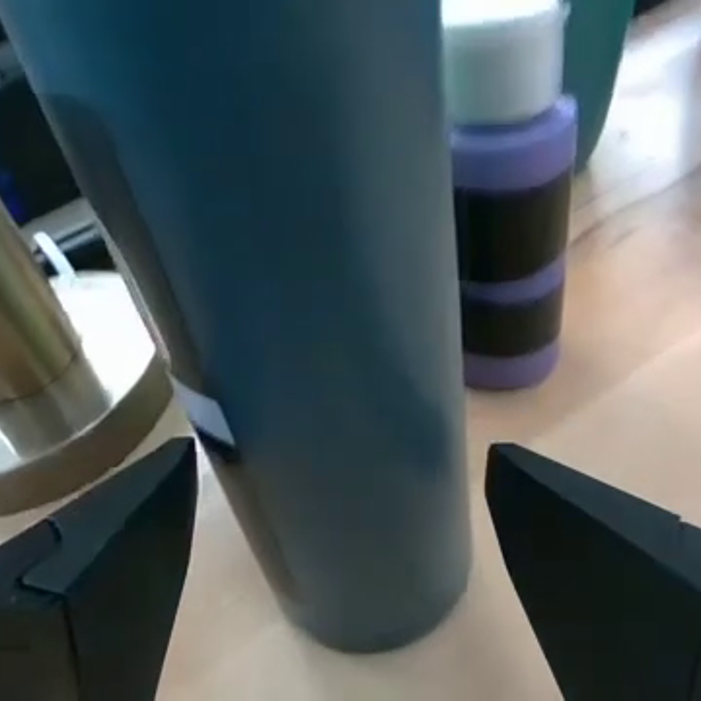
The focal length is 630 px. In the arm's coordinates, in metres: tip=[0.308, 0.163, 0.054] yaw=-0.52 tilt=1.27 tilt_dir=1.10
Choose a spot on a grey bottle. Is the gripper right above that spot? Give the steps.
Grey bottle: pixel (261, 293)
Going straight down, the gripper lands at: (365, 623)
Gap right in the image ≈ -0.008 m
Gap up in the image ≈ -0.009 m (as if seen from straight overhead; perspective puts the point's pixel above the landing spot)
Image right, in the arm's axes = (cos(yaw), sin(yaw)) = (cos(-0.52), sin(-0.52)) = (0.868, -0.497)
Image up, in the arm's axes = (-sin(yaw), cos(yaw)) = (0.497, 0.868)
Move = gap right * image right + gap up * image up = -0.008 * (0.868, -0.497) + (-0.009) * (0.497, 0.868) = (-0.011, -0.004) m
New position = tip + move = (0.308, 0.163) + (-0.011, -0.004) = (0.297, 0.159) m
Length of the move = sqrt((-0.011)^2 + (-0.004)^2) = 0.012 m
Lined up (within 0.02 m)? 0.012 < 0.02, so yes
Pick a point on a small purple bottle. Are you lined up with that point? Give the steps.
Small purple bottle: pixel (509, 234)
Going straight down, the gripper lands at: (365, 623)
Gap right in the image ≈ 0.044 m
Gap up in the image ≈ 0.058 m
Image right, in the arm's axes = (cos(yaw), sin(yaw)) = (cos(-0.52), sin(-0.52)) = (0.868, -0.497)
Image up, in the arm's axes = (-sin(yaw), cos(yaw)) = (0.497, 0.868)
Move = gap right * image right + gap up * image up = 0.044 * (0.868, -0.497) + 0.058 * (0.497, 0.868) = (0.067, 0.028) m
New position = tip + move = (0.308, 0.163) + (0.067, 0.028) = (0.375, 0.191) m
Length of the move = sqrt(0.067^2 + 0.028^2) = 0.073 m
Lined up (within 0.02 m)? 0.073 >= 0.02, so no
